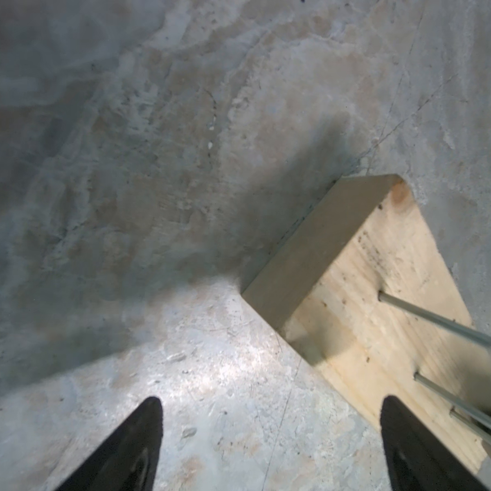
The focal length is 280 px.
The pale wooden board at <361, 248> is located 7 centimeters from the end effector's fingertips.
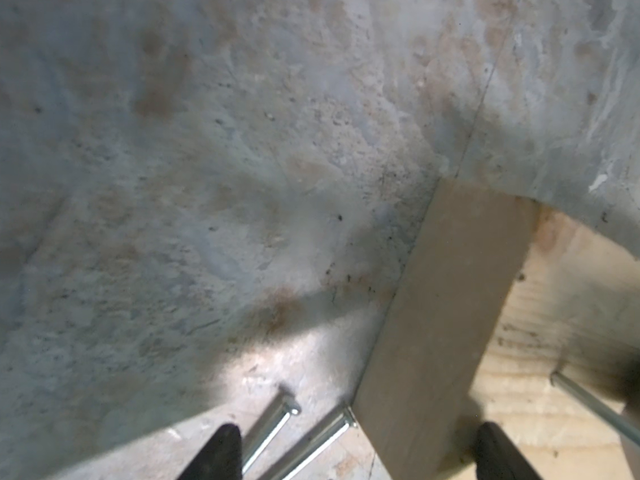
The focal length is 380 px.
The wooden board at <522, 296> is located 5 centimeters from the end effector's fingertips.
